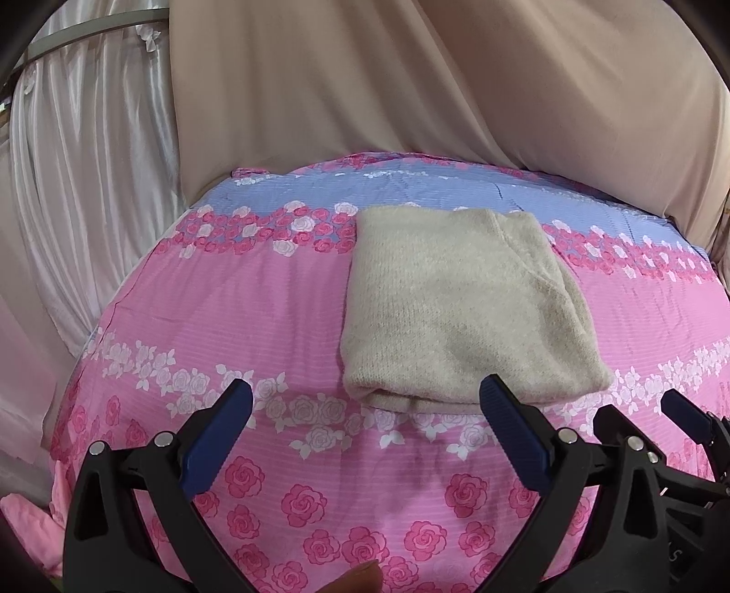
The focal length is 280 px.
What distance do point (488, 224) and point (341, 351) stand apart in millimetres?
219

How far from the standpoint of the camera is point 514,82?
1.134ft

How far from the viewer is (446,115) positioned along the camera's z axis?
46.9 cm

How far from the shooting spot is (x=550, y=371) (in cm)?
16.8

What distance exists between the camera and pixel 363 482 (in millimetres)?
183

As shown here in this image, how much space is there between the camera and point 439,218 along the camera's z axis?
32.6 centimetres

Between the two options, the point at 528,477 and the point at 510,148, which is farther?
the point at 510,148

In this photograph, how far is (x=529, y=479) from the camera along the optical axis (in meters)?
0.061

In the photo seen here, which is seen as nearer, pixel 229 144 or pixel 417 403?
pixel 417 403

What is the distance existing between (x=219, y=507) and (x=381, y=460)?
5.77 inches

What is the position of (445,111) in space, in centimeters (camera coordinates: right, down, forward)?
(16.2, -37.3, 46.1)

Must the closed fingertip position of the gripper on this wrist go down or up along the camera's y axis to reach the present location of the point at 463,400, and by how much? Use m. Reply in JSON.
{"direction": "down", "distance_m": 0.039}

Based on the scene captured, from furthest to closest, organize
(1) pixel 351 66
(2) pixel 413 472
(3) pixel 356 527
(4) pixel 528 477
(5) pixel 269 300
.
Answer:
1. (1) pixel 351 66
2. (5) pixel 269 300
3. (2) pixel 413 472
4. (3) pixel 356 527
5. (4) pixel 528 477

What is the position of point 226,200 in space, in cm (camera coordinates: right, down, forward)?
(-26.7, -18.6, 47.1)

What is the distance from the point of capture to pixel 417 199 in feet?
1.450

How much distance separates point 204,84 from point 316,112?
24.7 centimetres

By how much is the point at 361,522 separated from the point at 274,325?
20.8cm

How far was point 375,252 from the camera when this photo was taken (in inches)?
10.02

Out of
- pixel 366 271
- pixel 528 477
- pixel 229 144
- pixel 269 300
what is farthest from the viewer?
pixel 229 144

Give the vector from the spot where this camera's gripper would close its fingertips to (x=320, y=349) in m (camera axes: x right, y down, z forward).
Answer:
(-0.042, 0.016, 0.133)

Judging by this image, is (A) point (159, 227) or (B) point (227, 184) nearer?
(A) point (159, 227)

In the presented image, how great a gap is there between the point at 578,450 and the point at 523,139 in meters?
0.627

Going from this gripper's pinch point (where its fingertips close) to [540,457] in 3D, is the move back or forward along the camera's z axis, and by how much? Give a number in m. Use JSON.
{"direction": "back", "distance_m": 0.072}

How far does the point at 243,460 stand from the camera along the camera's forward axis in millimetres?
192

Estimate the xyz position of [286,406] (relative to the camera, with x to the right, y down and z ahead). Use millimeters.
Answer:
(-69, 96, 226)

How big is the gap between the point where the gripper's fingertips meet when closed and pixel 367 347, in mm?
53

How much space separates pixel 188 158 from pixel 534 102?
68.1cm
